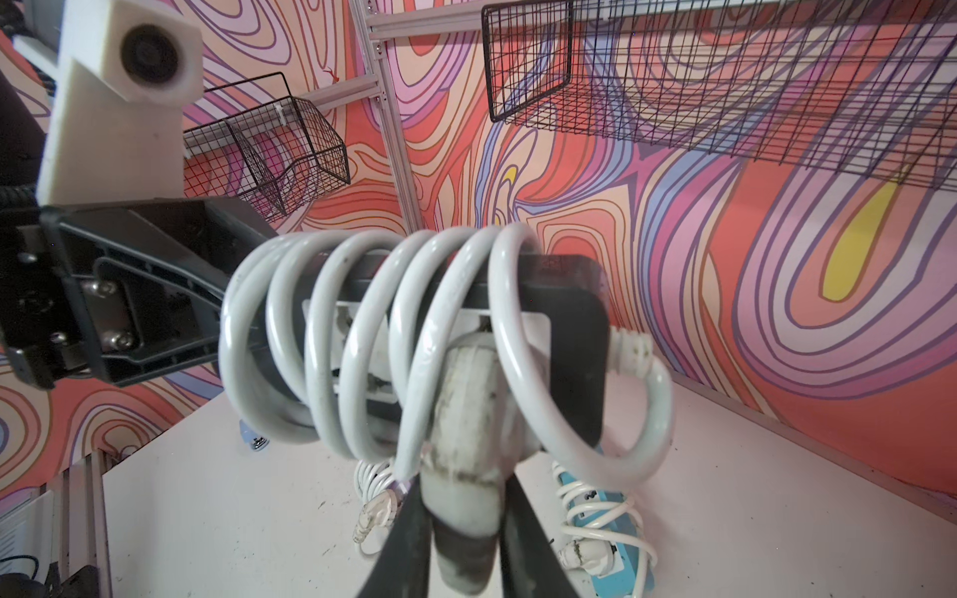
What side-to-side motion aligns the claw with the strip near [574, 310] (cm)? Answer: Maybe 2.8cm to the right.
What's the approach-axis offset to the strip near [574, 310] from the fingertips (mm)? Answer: Approx. 12mm.
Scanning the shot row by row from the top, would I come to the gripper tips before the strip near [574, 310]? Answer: No.
